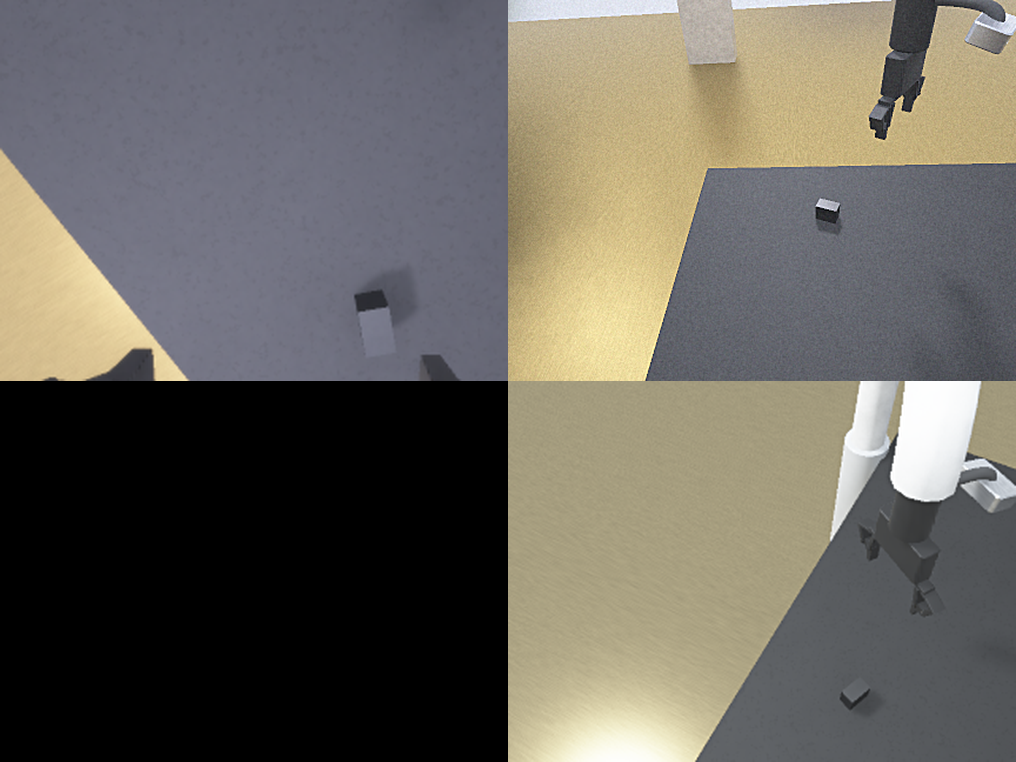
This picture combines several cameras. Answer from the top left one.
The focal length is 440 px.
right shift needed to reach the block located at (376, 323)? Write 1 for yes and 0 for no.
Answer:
1
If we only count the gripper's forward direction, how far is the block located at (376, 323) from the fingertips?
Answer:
6.0 inches
